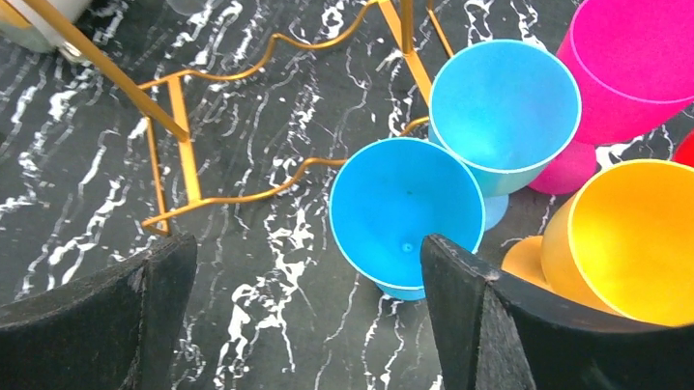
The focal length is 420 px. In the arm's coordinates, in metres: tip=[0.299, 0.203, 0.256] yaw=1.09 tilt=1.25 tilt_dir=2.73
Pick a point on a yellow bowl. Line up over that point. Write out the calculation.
Yellow bowl: pixel (636, 255)
Where the gripper would land: (373, 309)
Gap right in the image ≈ 0.179 m
Gap up in the image ≈ 0.019 m
Image right, in the arm's axes = (cos(yaw), sin(yaw)) = (cos(1.09), sin(1.09)) = (0.462, 0.887)
Image up, in the arm's axes = (-sin(yaw), cos(yaw)) = (-0.887, 0.462)
Move = gap right · image right + gap up · image up = 0.179 · (0.462, 0.887) + 0.019 · (-0.887, 0.462) = (0.066, 0.168) m
Target = tip + move = (0.299, 0.203) + (0.066, 0.168) = (0.365, 0.371) m
Distance to move = √(0.066² + 0.168²) = 0.180 m
Already lined up (within 0.02 m)? 0.180 ≥ 0.02, so no
